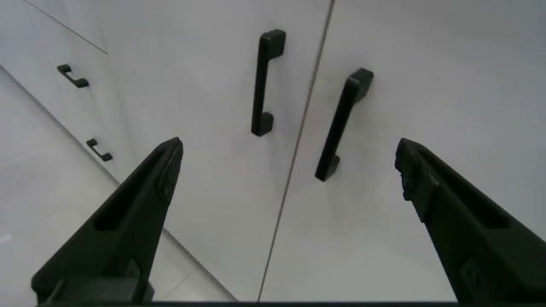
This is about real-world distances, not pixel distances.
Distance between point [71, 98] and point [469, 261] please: ~915 millimeters
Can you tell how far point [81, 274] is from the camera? ~62 millimeters
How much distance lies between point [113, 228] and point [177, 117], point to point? ~348 millimeters
